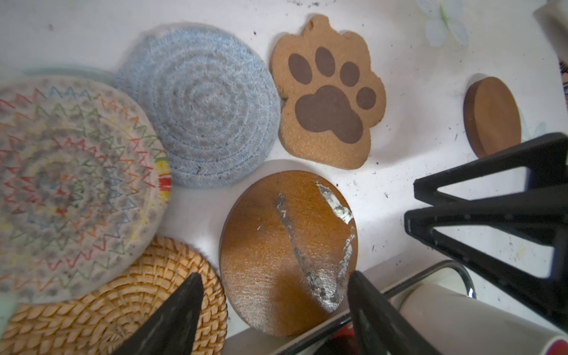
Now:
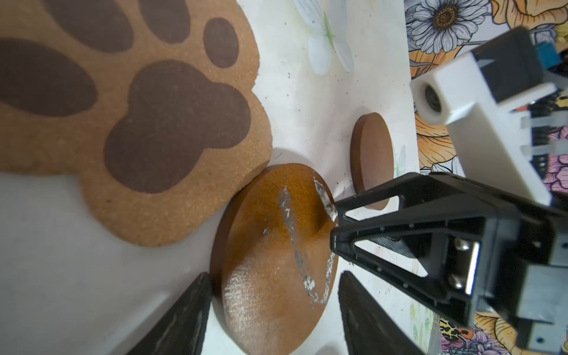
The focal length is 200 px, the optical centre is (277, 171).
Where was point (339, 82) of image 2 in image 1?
[453, 52]
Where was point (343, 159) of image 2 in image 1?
[456, 112]
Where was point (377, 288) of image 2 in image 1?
[496, 246]
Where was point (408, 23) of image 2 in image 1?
out of view
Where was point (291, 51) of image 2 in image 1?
[413, 31]
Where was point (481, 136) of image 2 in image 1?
out of view
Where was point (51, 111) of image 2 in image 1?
[323, 54]
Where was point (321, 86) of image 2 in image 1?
[436, 55]
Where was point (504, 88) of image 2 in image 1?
out of view
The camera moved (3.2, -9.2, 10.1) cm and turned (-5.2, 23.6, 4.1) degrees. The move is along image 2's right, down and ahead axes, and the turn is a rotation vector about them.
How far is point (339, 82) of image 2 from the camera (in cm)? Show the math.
Match in image 1: (453, 52)
Lens distortion: small, but non-square pixels can throw off triangulation
Depth by eye ≈ 20.1 cm
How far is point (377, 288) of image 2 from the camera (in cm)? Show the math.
Match in image 1: (496, 246)
Lens distortion: small, but non-square pixels can throw off triangulation
Depth by eye ≈ 25.2 cm
